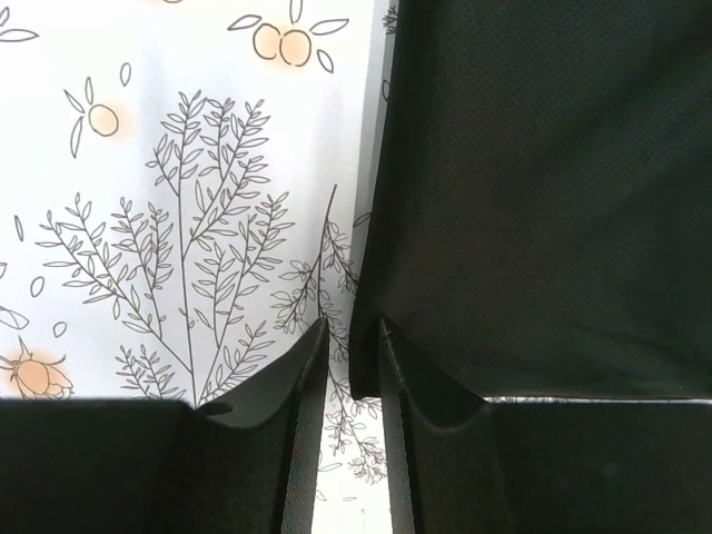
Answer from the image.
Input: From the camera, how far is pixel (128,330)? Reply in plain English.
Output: From the look of it, pixel (128,330) is 14.5 cm from the camera.
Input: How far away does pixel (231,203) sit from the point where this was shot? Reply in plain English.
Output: The camera is separated from pixel (231,203) by 13.6 cm.
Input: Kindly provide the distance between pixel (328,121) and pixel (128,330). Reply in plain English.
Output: A straight line from pixel (328,121) to pixel (128,330) would be 9.5 cm long.
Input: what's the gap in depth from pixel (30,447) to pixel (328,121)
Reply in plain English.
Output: Behind pixel (30,447), at a greater camera distance, sits pixel (328,121), by 9.9 cm.
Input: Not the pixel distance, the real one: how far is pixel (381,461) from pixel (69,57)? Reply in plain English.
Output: Straight-line distance, pixel (381,461) to pixel (69,57): 17.1 cm.
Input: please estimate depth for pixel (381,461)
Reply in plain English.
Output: From where the picture was taken, pixel (381,461) is about 17.6 cm away.
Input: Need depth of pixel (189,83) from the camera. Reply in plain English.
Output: Relative to the camera, pixel (189,83) sits at a depth of 12.3 cm.
